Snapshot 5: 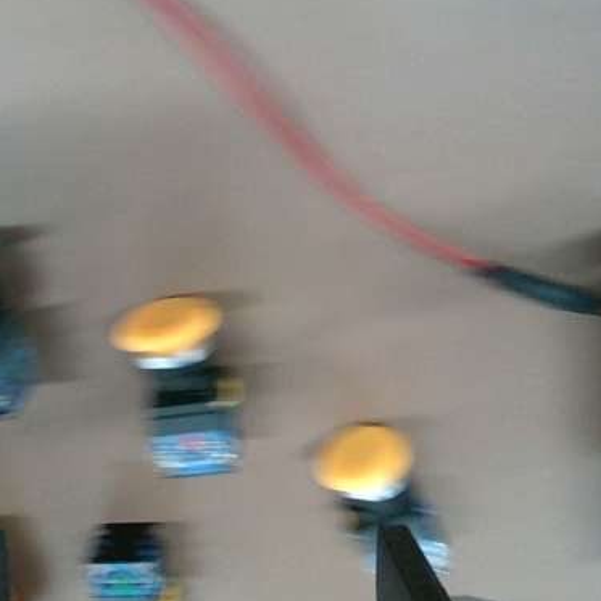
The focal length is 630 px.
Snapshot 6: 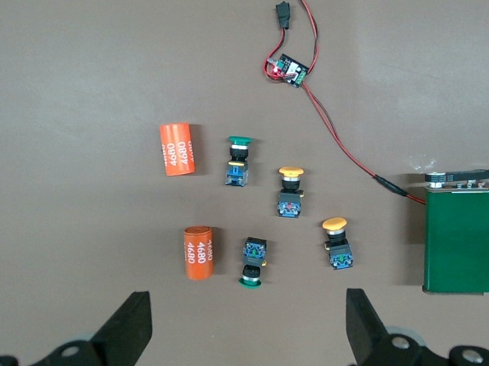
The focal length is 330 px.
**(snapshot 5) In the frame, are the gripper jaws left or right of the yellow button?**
Right

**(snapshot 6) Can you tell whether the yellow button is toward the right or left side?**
Right

